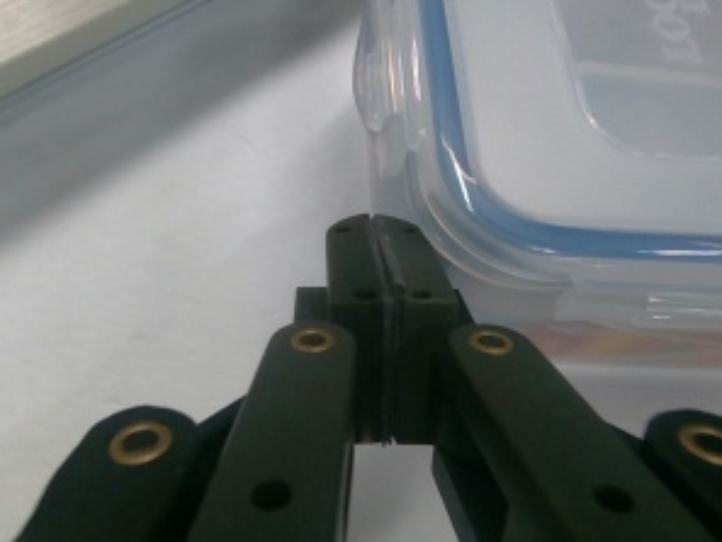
Question: More than 15 cm between the camera and the spot at <351, 253>? (Y/N)
Answer: N

Question: What is the depth value of the spot at <424, 365> in cm?
Answer: The spot at <424, 365> sits about 8.5 cm away.

Question: What's the distance between the spot at <176, 258> and the spot at <351, 253> in cm?
Answer: They're about 6.1 cm apart.

Question: What distance is there between the spot at <314, 37> and the spot at <363, 185> in cm?
Answer: It comes to 6.4 cm.

Question: Work out which of the spot at <314, 37> and the spot at <176, 258> is closer to the camera.
Answer: The spot at <176, 258> is in front.

